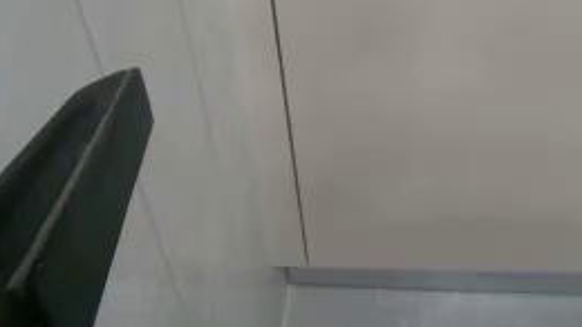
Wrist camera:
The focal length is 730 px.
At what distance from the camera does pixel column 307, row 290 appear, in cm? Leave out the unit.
84.3
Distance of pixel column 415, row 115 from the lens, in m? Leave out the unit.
0.600
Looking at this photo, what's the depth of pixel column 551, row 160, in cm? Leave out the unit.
61.9
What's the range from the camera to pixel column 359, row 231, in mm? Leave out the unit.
723
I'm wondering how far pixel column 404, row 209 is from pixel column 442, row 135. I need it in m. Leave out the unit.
0.103
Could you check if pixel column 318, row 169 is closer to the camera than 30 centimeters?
No
